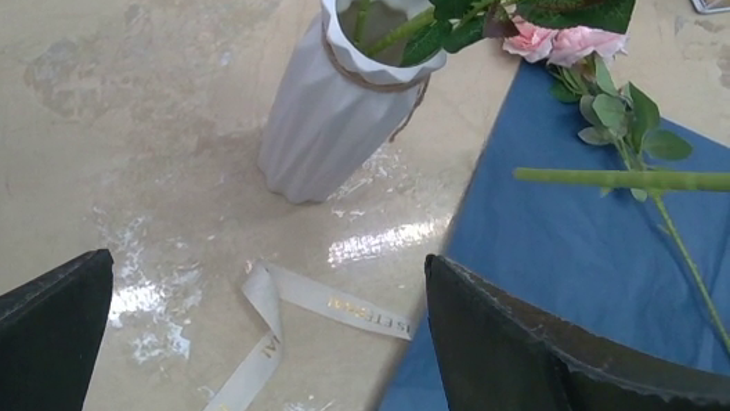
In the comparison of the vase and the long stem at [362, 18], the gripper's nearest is the vase.
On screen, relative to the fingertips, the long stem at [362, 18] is higher.
